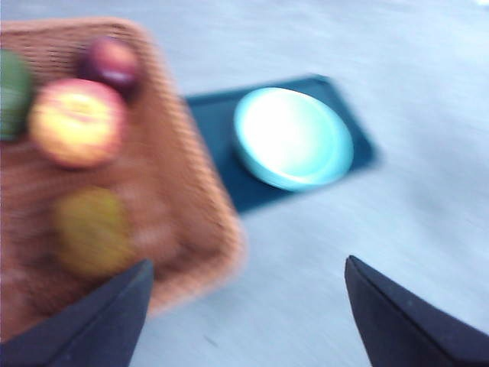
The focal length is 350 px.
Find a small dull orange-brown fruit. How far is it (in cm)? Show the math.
Location: (92, 230)
Edge pixels: (82, 188), (101, 276)
Apparent size = √((101 - 82)² + (276 - 188)²) = 90 px
Actual size ≈ 6.9 cm
Depth = focal length · actual size / apparent size = 350 · 6.9 / 90 = 26.8 cm
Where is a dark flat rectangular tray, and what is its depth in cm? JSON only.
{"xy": [215, 115], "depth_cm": 42.1}
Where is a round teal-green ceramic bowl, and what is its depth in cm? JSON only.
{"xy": [292, 138], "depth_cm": 42.0}
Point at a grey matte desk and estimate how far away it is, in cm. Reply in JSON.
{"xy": [428, 130], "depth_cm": 54.0}
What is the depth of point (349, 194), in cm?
43.1
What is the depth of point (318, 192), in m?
0.418
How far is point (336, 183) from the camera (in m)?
0.433
